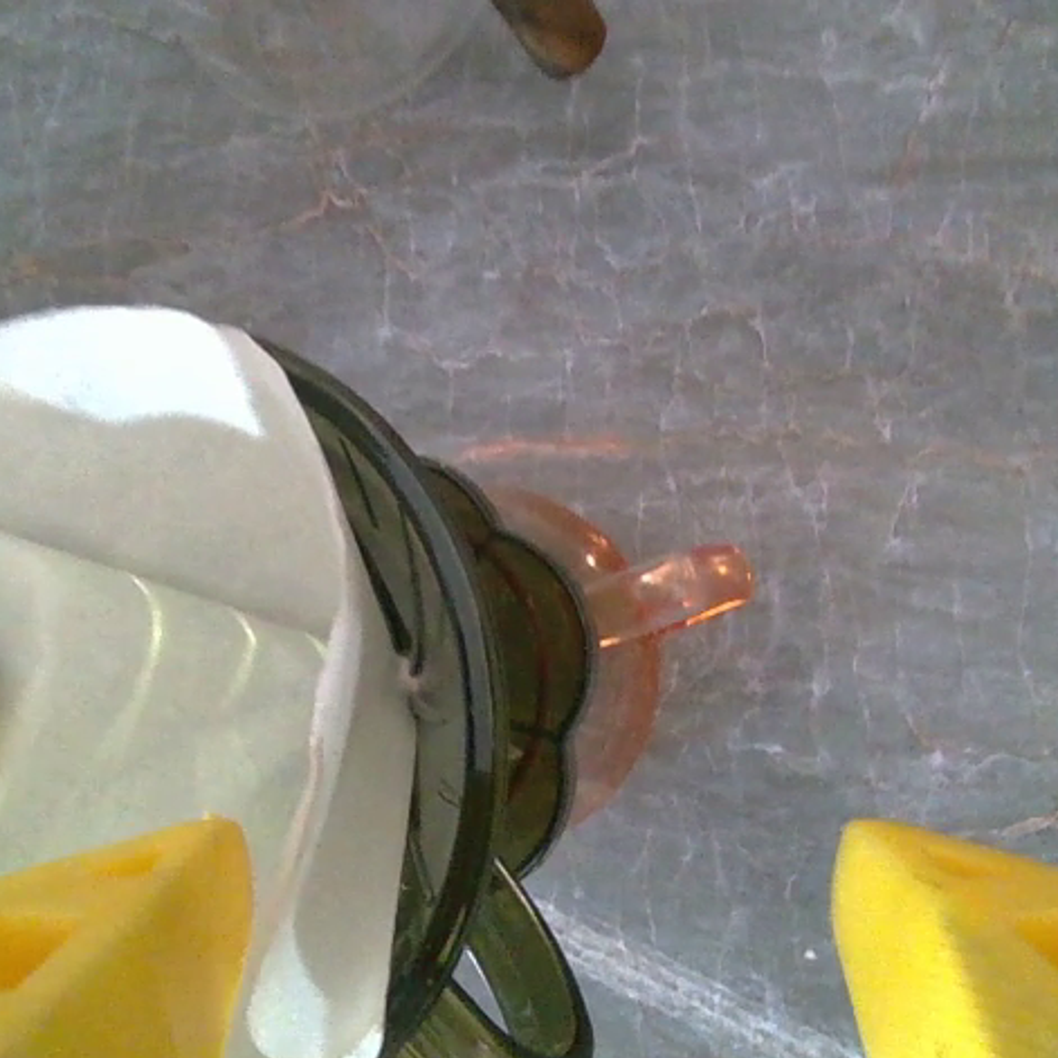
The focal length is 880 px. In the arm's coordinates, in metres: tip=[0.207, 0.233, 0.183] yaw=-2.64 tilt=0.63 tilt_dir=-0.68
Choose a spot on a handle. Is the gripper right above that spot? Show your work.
Handle: pixel (546, 1043)
Where the gripper would land: (695, 723)
Offset right in the image ≈ -0.007 m
Offset up in the image ≈ -0.032 m
Image right, in the arm's axes = (cos(yaw), sin(yaw)) = (cos(-2.64), sin(-2.64)) = (-0.877, -0.481)
Image up, in the arm's axes = (-sin(yaw), cos(yaw)) = (0.481, -0.877)
Move = offset right × image right + offset up × image up = -0.007 × (-0.877, -0.481) + (-0.032) × (0.481, -0.877) = (-0.009, 0.031) m
New position = tip + move = (0.207, 0.233) + (-0.009, 0.031) = (0.198, 0.264) m
Distance to move = √((-0.009)² + 0.031²) = 0.032 m
Lined up (within 0.02 m)? 0.032 ≥ 0.02, so no
